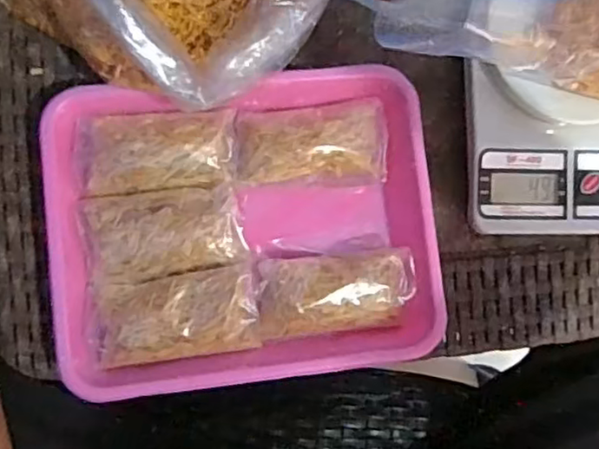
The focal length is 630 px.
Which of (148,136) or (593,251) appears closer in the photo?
(148,136)

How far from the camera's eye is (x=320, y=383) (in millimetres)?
528

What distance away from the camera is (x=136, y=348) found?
358 millimetres

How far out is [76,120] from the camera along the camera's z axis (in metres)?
0.37

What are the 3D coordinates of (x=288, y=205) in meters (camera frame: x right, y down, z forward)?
(-0.007, -0.012, 0.402)

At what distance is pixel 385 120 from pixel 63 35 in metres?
0.19

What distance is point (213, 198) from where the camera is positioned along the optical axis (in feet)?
1.22

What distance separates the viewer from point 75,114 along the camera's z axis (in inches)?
14.36

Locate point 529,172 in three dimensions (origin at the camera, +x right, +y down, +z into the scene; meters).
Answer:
(0.147, -0.033, 0.407)

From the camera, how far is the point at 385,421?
0.52 meters

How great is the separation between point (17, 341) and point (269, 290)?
15.4 centimetres

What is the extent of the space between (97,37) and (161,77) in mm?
57

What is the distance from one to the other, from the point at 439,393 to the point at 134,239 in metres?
0.29

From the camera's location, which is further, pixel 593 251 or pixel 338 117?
pixel 593 251

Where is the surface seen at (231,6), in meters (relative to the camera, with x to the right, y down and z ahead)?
(-0.042, -0.134, 0.390)

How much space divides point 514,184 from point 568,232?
0.05 meters

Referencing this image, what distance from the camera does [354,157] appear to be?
0.39 m

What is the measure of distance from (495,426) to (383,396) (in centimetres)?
9.1

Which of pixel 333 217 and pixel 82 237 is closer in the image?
pixel 82 237

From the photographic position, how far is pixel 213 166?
1.226 feet

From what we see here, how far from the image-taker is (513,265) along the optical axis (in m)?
0.42
